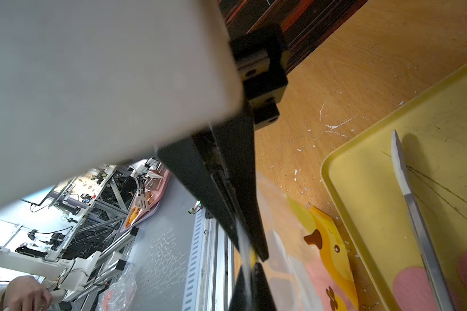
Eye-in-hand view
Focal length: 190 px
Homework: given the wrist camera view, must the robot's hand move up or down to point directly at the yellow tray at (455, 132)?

up

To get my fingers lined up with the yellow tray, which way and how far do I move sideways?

right by 231 millimeters

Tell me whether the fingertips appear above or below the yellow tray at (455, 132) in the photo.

below

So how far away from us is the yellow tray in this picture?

209 millimeters

